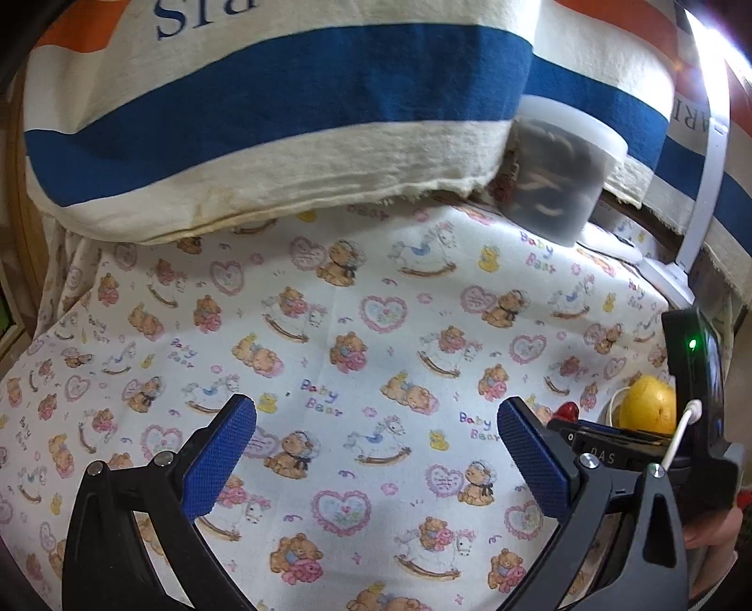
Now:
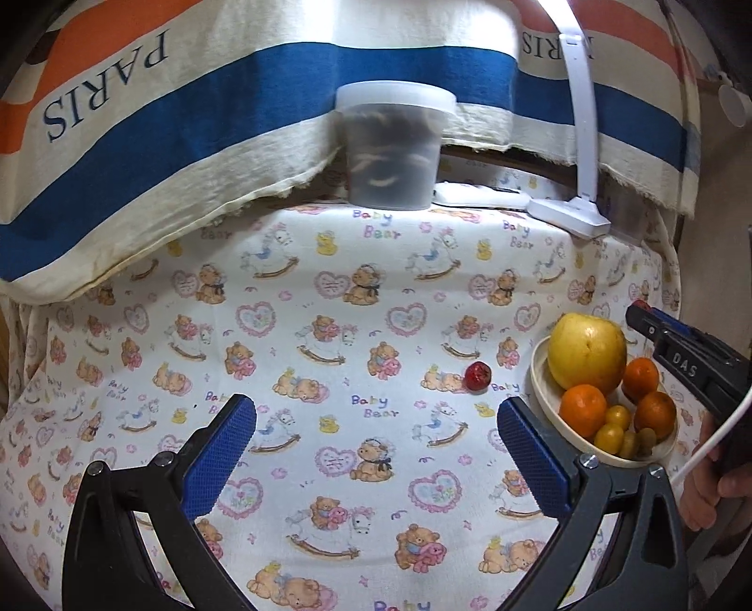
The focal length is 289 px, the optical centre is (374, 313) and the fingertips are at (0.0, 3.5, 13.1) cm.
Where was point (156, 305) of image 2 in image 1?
[259, 269]
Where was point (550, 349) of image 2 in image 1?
[626, 403]
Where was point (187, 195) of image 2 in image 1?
[363, 160]
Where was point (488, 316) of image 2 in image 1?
[588, 360]
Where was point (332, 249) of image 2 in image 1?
[493, 266]
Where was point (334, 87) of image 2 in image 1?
[521, 93]
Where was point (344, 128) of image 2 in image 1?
[521, 139]
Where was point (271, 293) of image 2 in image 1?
[411, 292]
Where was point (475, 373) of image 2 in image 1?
[568, 412]
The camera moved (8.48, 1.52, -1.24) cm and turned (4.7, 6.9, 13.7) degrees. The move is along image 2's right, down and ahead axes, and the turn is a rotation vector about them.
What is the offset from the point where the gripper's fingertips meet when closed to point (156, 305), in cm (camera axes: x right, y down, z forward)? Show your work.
Same point in image 1: (259, 269)
Lens distortion: too large to triangulate
Estimated depth ≈ 21.2 cm
Right of the camera ≈ -20.2 cm
Down from the camera ≈ -0.8 cm
From the fingertips = (right, down, depth) - fingertips = (-20.2, -0.8, 21.2) - (0.0, 3.5, 13.1) = (-20.2, -4.3, 8.1) cm
Between the fingers? no
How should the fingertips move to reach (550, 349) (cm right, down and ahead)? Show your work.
Same point in image 1: (626, 403)
Lens distortion: too large to triangulate
Estimated depth ≈ 23.7 cm
Right of the camera ≈ 16.8 cm
Down from the camera ≈ 3.4 cm
From the fingertips = (right, down, depth) - fingertips = (16.8, 3.4, 23.7) - (0.0, 3.5, 13.1) = (16.8, -0.1, 10.6) cm
Between the fingers? no
